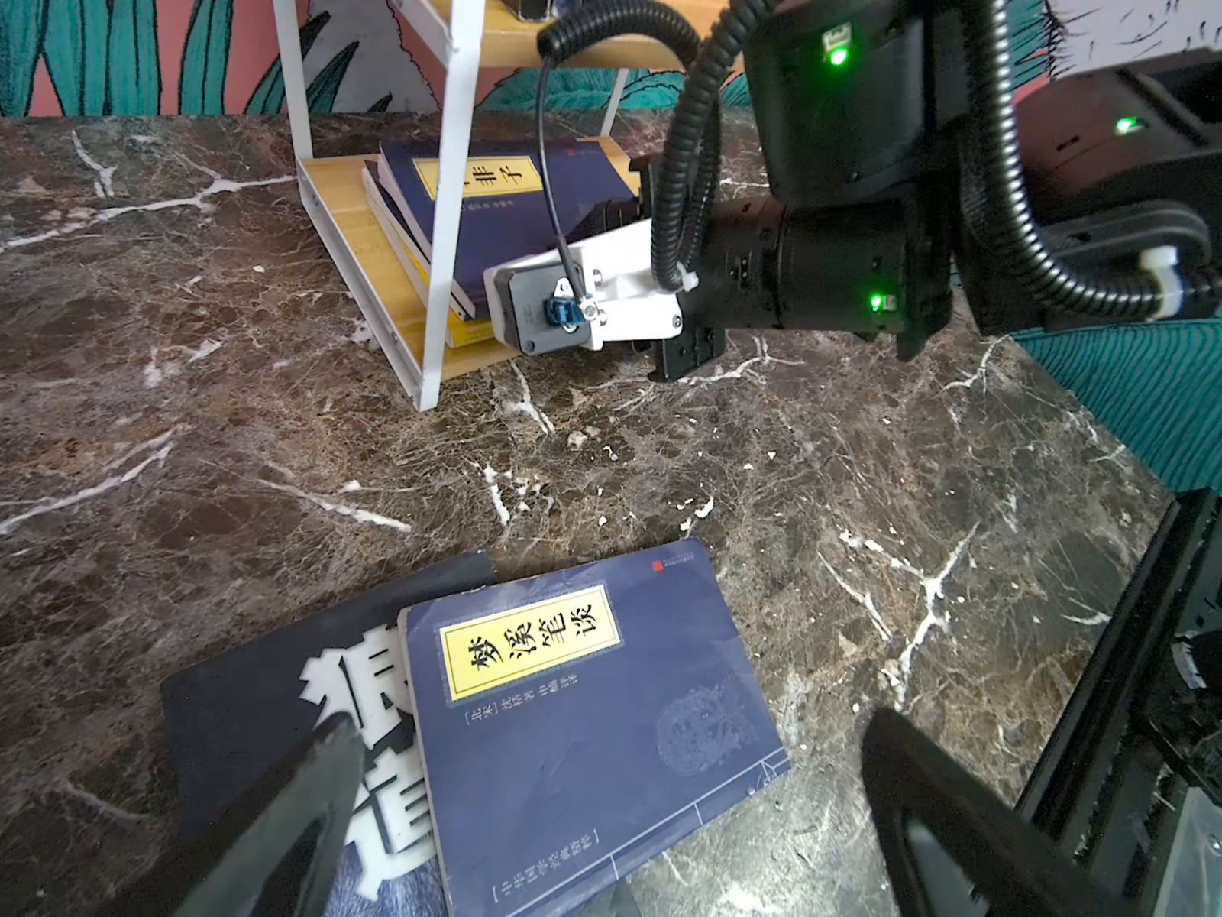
Estimate the physical length of the yellow label @ column 503, row 647 from the picture. Use cm. Answer in a sentence.
Answer: End to end, the yellow label @ column 503, row 647 spans about 9.1 centimeters.
How far does the navy book @ column 595, row 724 lie from the point of view of this shot? Use cm. Answer in a sentence.
Answer: The range from the camera to the navy book @ column 595, row 724 is 25.5 centimeters.
